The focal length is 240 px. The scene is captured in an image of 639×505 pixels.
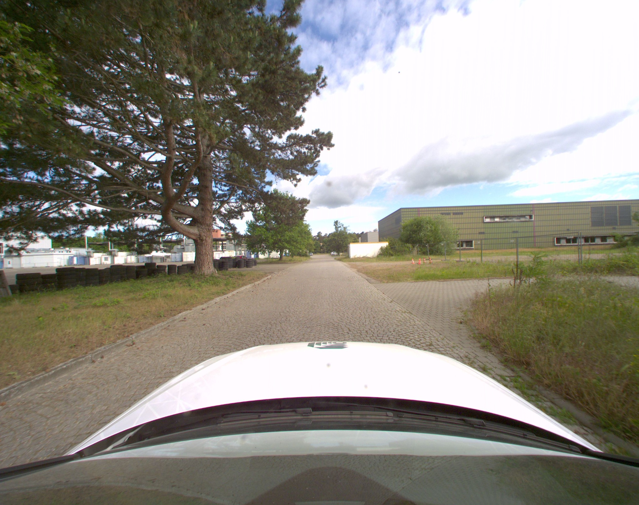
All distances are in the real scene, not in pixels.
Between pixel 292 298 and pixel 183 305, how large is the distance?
3.17 metres

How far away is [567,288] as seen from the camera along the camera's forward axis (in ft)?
17.2

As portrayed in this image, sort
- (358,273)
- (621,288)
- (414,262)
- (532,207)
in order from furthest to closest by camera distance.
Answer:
1. (532,207)
2. (414,262)
3. (358,273)
4. (621,288)

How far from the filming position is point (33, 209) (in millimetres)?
8064

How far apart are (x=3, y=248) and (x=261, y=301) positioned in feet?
29.0

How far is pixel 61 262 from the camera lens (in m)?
72.5

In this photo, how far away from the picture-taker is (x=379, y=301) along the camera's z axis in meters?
7.15

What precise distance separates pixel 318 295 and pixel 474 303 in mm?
4672

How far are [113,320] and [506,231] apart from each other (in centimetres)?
6470

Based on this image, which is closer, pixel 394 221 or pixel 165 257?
pixel 394 221

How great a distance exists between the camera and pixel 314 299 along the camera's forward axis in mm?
7614

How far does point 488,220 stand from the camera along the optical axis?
51.9 meters

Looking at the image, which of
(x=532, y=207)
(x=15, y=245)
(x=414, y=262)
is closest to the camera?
(x=15, y=245)

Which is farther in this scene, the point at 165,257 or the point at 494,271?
the point at 165,257

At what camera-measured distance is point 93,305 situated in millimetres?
6227

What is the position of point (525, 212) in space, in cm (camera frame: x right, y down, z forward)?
(4386, -821, 5206)

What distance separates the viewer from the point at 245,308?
685cm

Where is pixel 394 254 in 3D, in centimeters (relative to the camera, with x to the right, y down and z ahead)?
(1085, 56, 3662)

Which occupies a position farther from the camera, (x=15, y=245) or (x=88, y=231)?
(x=88, y=231)

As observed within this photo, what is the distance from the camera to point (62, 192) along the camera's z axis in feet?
26.2

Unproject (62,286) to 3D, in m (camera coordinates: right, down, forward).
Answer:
(-12.34, 1.63, 11.29)

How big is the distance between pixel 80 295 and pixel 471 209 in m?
60.6

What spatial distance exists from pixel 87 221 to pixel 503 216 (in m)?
65.5
